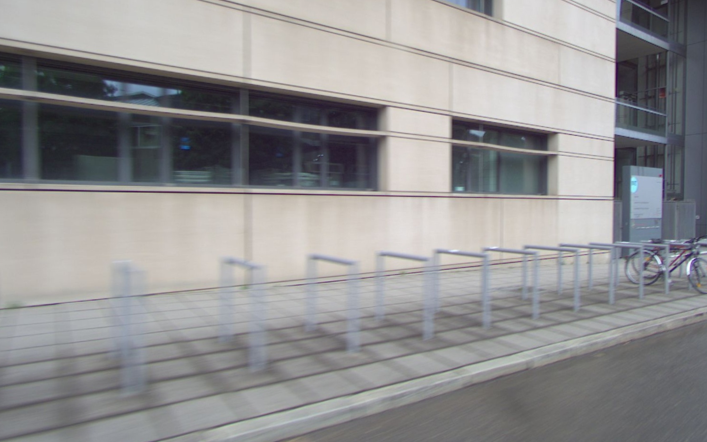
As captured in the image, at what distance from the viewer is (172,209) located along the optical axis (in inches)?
294

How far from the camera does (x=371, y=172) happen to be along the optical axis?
400 inches

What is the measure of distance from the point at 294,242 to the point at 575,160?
9.08 m

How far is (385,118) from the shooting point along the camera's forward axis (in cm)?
977

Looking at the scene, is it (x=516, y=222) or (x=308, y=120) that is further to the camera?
(x=516, y=222)

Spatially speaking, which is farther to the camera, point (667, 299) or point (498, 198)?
point (498, 198)

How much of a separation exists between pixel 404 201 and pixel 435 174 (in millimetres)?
1052

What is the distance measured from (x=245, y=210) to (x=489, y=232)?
6.18m

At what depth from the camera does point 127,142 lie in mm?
7591

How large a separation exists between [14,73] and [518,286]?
872 centimetres

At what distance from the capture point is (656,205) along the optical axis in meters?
16.7

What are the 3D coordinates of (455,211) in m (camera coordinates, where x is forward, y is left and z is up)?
(10.76, -2.38, 0.21)

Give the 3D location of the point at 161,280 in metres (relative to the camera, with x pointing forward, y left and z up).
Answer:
(7.41, 2.96, -0.88)

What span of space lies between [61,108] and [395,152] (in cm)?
585

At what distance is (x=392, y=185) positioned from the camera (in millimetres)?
9798

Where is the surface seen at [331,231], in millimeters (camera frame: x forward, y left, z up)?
(9010, 420, -191)

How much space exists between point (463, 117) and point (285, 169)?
4768 mm

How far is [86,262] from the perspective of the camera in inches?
271

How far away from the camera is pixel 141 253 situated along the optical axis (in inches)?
285

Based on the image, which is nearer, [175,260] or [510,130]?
[175,260]

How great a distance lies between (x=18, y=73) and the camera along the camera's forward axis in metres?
6.83

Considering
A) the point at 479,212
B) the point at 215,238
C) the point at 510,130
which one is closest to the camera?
the point at 215,238

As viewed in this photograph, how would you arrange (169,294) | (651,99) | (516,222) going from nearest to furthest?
(169,294), (516,222), (651,99)
